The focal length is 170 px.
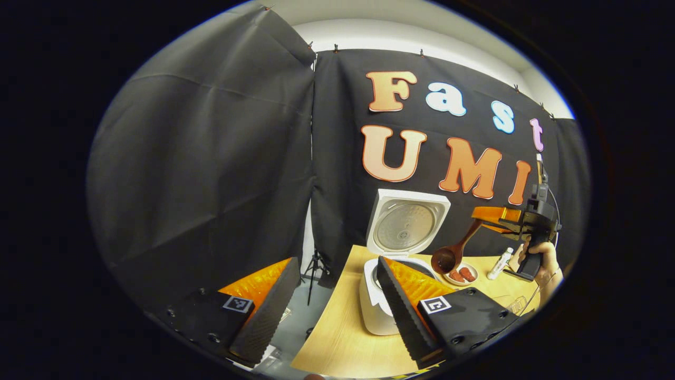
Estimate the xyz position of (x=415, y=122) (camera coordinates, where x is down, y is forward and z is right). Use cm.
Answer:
(-38.9, 71.5, 38.8)

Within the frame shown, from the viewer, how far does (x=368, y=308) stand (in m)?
0.335

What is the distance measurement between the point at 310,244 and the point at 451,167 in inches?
40.17

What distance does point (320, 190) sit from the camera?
3.262 ft

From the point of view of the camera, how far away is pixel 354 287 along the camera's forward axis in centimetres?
53.2

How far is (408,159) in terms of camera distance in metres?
0.765

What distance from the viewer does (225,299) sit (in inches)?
2.42

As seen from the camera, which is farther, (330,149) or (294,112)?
(330,149)

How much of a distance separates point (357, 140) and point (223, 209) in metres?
0.732

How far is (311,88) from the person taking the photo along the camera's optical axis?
2.641ft

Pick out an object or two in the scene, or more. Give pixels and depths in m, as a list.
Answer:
- white rice cooker (372, 311): 0.306 m
- wooden spoon (453, 253): 0.277 m

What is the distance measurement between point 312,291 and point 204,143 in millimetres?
1376

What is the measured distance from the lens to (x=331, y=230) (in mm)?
1046

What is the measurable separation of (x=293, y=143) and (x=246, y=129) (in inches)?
12.20

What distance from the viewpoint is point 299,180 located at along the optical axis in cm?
84.1

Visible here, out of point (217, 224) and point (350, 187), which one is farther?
point (350, 187)

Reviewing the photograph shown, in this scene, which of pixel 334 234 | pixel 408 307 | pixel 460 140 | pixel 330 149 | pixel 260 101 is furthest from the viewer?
pixel 334 234

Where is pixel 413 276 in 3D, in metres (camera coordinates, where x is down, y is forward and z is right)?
(0.074, 0.105, 0.058)
